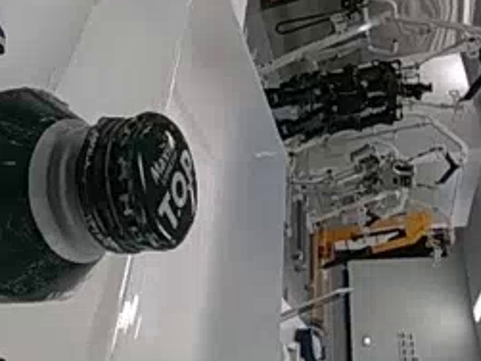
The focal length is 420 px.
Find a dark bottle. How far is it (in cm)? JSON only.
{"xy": [8, 191], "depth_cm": 10.5}
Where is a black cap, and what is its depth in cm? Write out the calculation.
Location: (135, 171)
Edges: (129, 119), (145, 249)
Span in the image = sqrt((145 - 129)**2 + (249 - 119)**2) = 131 px
Physical span ~ 3.4 cm
Depth = focal length * physical span / span in the image = 420 * 3.4 / 131 = 10.9 cm
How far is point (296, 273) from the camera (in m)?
4.541
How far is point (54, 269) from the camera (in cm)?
11.7
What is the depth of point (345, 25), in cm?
311.7
